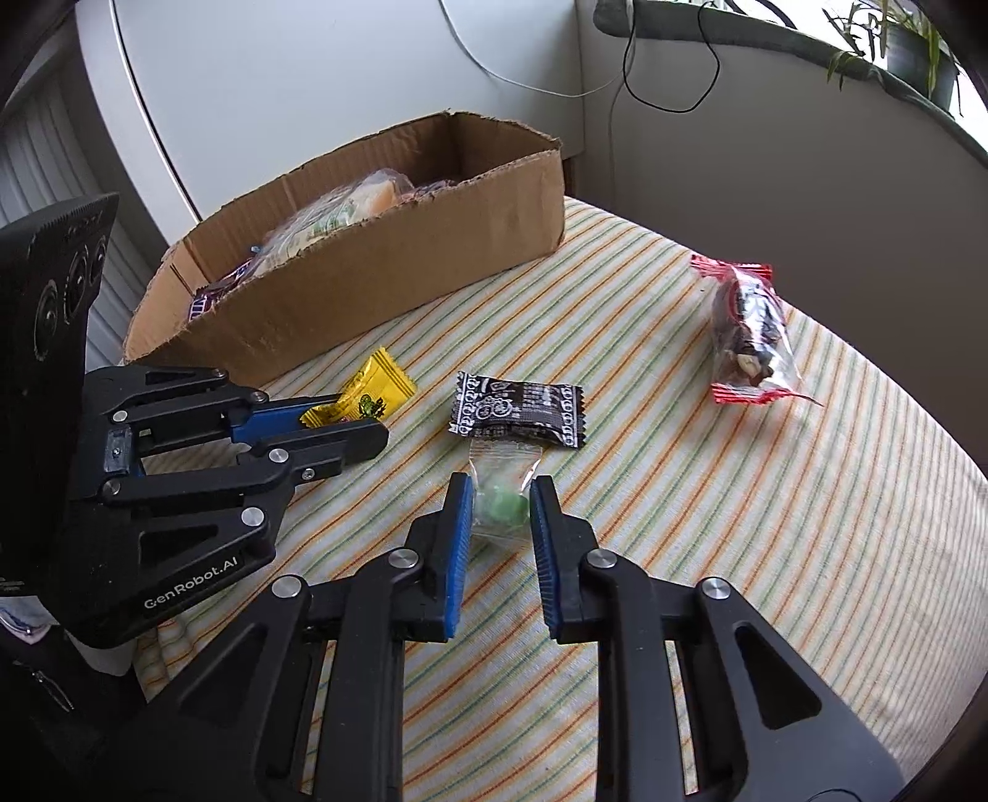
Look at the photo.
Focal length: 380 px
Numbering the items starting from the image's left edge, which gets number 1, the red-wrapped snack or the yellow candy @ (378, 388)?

The yellow candy.

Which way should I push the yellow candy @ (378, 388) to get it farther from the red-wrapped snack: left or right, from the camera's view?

Left.

